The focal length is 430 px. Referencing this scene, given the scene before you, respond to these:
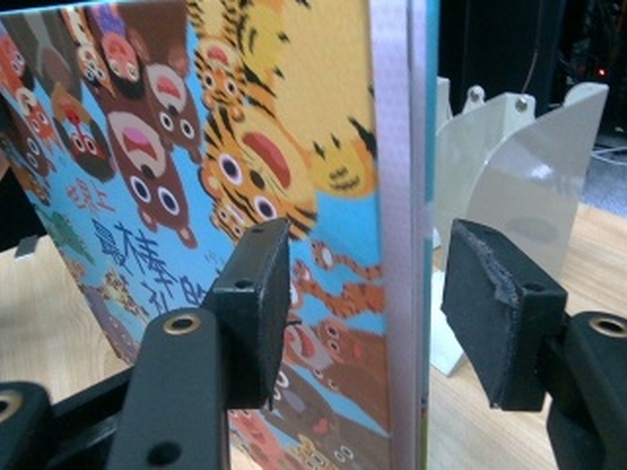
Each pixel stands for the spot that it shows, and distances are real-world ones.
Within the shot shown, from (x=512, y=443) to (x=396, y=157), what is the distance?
234mm

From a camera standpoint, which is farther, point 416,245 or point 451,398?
point 451,398

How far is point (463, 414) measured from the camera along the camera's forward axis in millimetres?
273

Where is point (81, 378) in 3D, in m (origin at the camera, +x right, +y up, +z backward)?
(-0.186, -0.116, -0.346)

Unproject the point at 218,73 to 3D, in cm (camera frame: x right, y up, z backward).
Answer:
(-2.7, 4.7, -12.4)

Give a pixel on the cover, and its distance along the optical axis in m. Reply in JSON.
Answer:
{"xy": [204, 147], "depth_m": 0.137}

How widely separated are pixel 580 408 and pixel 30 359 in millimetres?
428

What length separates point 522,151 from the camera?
0.747 ft

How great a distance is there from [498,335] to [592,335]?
1.7 cm

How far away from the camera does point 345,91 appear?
0.099m

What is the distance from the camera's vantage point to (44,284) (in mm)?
468

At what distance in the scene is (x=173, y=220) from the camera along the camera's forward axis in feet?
0.609

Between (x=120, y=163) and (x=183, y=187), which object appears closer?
(x=183, y=187)

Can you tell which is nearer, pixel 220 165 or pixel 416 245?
pixel 416 245

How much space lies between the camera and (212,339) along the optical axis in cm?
6.4

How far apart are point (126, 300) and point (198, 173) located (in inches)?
6.27

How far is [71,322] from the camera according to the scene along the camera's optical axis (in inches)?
16.08

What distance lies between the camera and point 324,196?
4.74 inches
